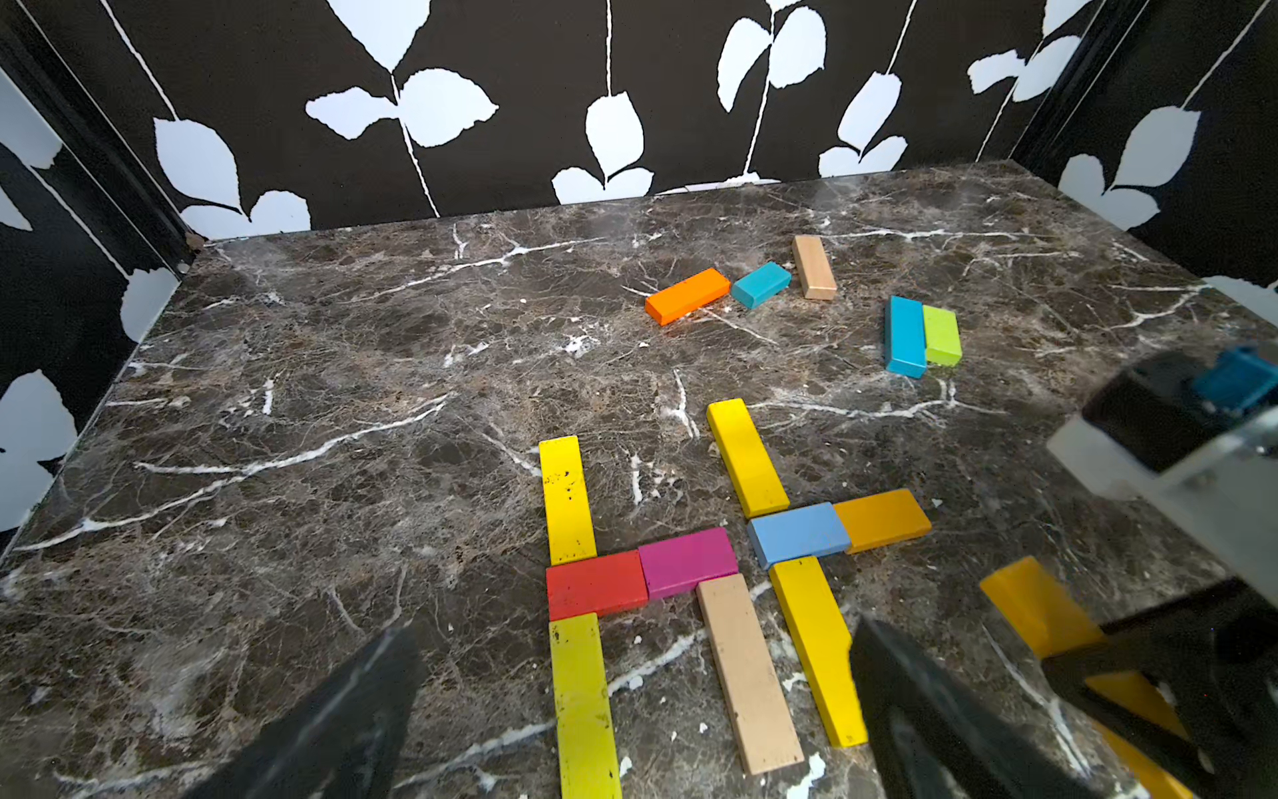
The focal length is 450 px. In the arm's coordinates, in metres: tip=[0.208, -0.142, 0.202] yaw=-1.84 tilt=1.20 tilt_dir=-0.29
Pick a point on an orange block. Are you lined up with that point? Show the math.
Orange block: pixel (694, 292)
Spot straight below the gripper: (614, 741)
Error right in the image ≈ 0.077 m
Error up in the image ≈ 0.344 m
Image right, in the arm's axes = (cos(yaw), sin(yaw)) = (cos(-1.84), sin(-1.84)) = (-0.266, -0.964)
Image up, in the arm's axes = (-sin(yaw), cos(yaw)) = (0.964, -0.266)
Move = error right × image right + error up × image up = 0.077 × (-0.266, -0.964) + 0.344 × (0.964, -0.266) = (0.311, -0.166) m
Target = tip + move = (0.208, -0.142) + (0.311, -0.166) = (0.519, -0.308) m
Length of the move = √(0.311² + (-0.166)²) = 0.353 m
Lined up (within 0.02 m)? 0.353 ≥ 0.02, so no
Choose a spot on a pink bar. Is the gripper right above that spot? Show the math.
Pink bar: pixel (694, 558)
Spot straight below the gripper: (614, 741)
Error right in the image ≈ 0.051 m
Error up in the image ≈ 0.088 m
Image right, in the arm's axes = (cos(yaw), sin(yaw)) = (cos(-1.84), sin(-1.84)) = (-0.266, -0.964)
Image up, in the arm's axes = (-sin(yaw), cos(yaw)) = (0.964, -0.266)
Move = error right × image right + error up × image up = 0.051 × (-0.266, -0.964) + 0.088 × (0.964, -0.266) = (0.071, -0.073) m
Target = tip + move = (0.208, -0.142) + (0.071, -0.073) = (0.279, -0.215) m
Length of the move = √(0.071² + (-0.073)²) = 0.102 m
Lined up (within 0.02 m)? 0.102 ≥ 0.02, so no
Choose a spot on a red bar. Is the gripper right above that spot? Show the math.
Red bar: pixel (601, 586)
Spot straight below the gripper: (614, 741)
Error right in the image ≈ -0.008 m
Error up in the image ≈ 0.071 m
Image right, in the arm's axes = (cos(yaw), sin(yaw)) = (cos(-1.84), sin(-1.84)) = (-0.266, -0.964)
Image up, in the arm's axes = (-sin(yaw), cos(yaw)) = (0.964, -0.266)
Move = error right × image right + error up × image up = -0.008 × (-0.266, -0.964) + 0.071 × (0.964, -0.266) = (0.071, -0.011) m
Target = tip + move = (0.208, -0.142) + (0.071, -0.011) = (0.279, -0.153) m
Length of the move = √(0.071² + (-0.011)²) = 0.072 m
Lined up (within 0.02 m)? 0.072 ≥ 0.02, so no
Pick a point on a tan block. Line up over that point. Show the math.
Tan block: pixel (747, 675)
Spot straight below the gripper: (614, 741)
Error right in the image ≈ 0.073 m
Error up in the image ≈ 0.027 m
Image right, in the arm's axes = (cos(yaw), sin(yaw)) = (cos(-1.84), sin(-1.84)) = (-0.266, -0.964)
Image up, in the arm's axes = (-sin(yaw), cos(yaw)) = (0.964, -0.266)
Move = error right × image right + error up × image up = 0.073 × (-0.266, -0.964) + 0.027 × (0.964, -0.266) = (0.007, -0.078) m
Target = tip + move = (0.208, -0.142) + (0.007, -0.078) = (0.215, -0.220) m
Length of the move = √(0.007² + (-0.078)²) = 0.078 m
Already lined up (within 0.02 m)? 0.078 ≥ 0.02, so no
